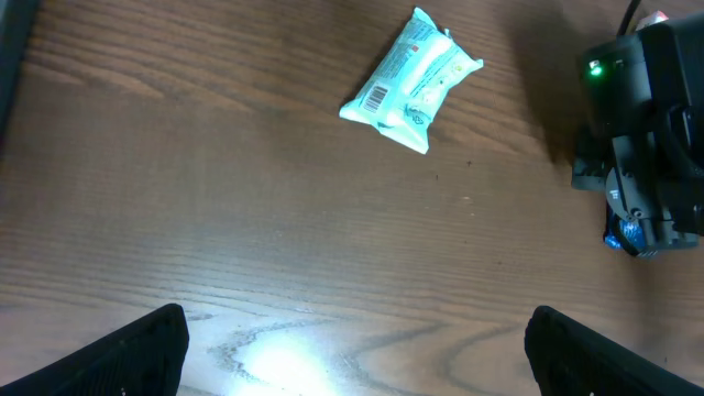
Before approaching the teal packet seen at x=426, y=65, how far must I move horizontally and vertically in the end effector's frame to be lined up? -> Right 2.5 in and up 1.5 in.
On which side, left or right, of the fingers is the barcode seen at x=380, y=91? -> Right.
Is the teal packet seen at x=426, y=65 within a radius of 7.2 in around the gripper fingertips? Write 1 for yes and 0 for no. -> 0
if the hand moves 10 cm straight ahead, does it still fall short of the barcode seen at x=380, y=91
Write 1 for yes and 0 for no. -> 1
